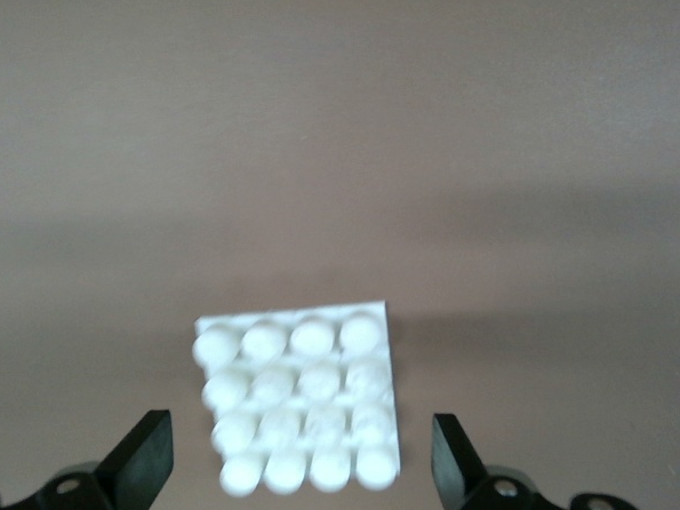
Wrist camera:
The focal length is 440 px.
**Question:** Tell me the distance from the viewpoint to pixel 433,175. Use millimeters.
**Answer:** About 273 millimeters.

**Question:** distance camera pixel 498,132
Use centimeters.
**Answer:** About 26.5 centimeters.

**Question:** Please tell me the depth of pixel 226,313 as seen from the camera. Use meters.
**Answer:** About 0.302 meters.

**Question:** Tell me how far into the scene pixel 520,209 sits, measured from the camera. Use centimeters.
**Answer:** About 27.3 centimeters.

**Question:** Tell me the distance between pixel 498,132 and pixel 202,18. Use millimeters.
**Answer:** About 190 millimeters.

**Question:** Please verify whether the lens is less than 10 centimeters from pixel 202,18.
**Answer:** Nope.

